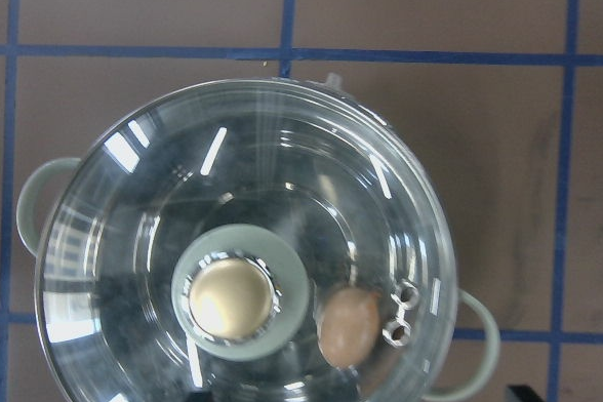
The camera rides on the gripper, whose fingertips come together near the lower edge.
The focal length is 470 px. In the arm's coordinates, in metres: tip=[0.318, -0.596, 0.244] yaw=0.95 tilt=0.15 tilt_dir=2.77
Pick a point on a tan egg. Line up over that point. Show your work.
Tan egg: pixel (350, 321)
Spot straight below the gripper: (348, 329)
Error right in the image ≈ 0.002 m
Error up in the image ≈ 0.005 m
Image right, in the arm's axes = (cos(yaw), sin(yaw)) = (cos(0.95), sin(0.95)) = (0.582, 0.813)
Image up, in the arm's axes = (-sin(yaw), cos(yaw)) = (-0.813, 0.582)
Move = error right × image right + error up × image up = 0.002 × (0.582, 0.813) + 0.005 × (-0.813, 0.582) = (-0.003, 0.005) m
Goal = tip + move = (0.318, -0.596) + (-0.003, 0.005) = (0.315, -0.591) m
Length of the move = √((-0.003)² + 0.005²) = 0.006 m
Already lined up (within 0.02 m)? 0.006 < 0.02, so yes
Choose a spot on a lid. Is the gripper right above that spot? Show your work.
Lid: pixel (247, 246)
Spot straight below the gripper: (348, 329)
Error right in the image ≈ -0.049 m
Error up in the image ≈ 0.052 m
Image right, in the arm's axes = (cos(yaw), sin(yaw)) = (cos(0.95), sin(0.95)) = (0.582, 0.813)
Image up, in the arm's axes = (-sin(yaw), cos(yaw)) = (-0.813, 0.582)
Move = error right × image right + error up × image up = -0.049 × (0.582, 0.813) + 0.052 × (-0.813, 0.582) = (-0.071, -0.010) m
Goal = tip + move = (0.318, -0.596) + (-0.071, -0.010) = (0.247, -0.606) m
Length of the move = √((-0.071)² + (-0.010)²) = 0.072 m
Lined up (within 0.02 m)? 0.072 ≥ 0.02, so no
